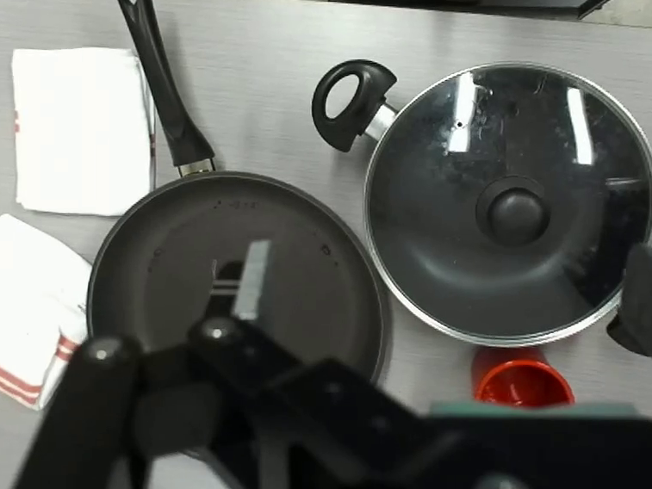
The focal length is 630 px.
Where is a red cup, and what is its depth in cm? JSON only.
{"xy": [524, 382], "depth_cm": 63.5}
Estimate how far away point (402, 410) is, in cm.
9.0
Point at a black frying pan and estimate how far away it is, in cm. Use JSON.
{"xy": [321, 261], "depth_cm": 67.7}
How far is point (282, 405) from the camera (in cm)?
9.2
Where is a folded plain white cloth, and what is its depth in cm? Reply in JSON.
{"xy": [81, 133], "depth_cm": 69.1}
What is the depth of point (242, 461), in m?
0.113
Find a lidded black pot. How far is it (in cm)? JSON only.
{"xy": [511, 141], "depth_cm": 56.5}
